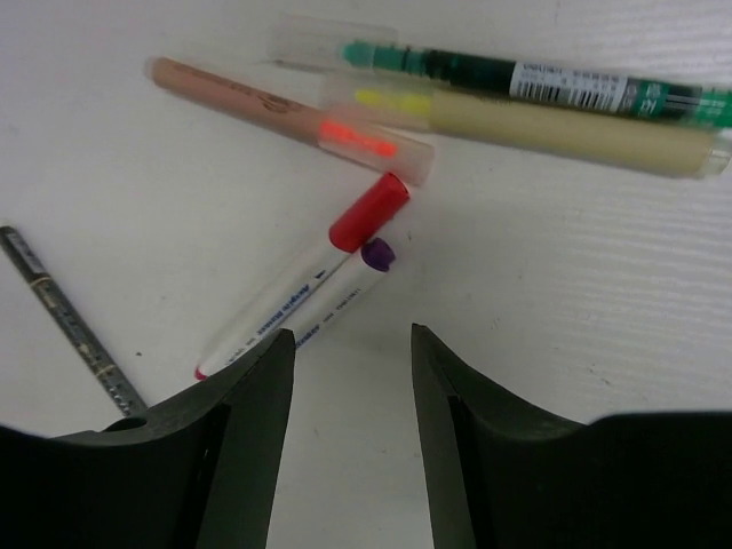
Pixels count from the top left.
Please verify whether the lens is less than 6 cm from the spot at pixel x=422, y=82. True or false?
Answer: false
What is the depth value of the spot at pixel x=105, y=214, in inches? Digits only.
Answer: 8.2
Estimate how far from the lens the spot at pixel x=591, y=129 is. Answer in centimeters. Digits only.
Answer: 12.6
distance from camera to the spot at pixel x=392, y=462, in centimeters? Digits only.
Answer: 18.1
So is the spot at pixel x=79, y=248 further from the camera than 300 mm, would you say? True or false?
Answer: false
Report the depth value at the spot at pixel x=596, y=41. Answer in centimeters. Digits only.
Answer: 12.7
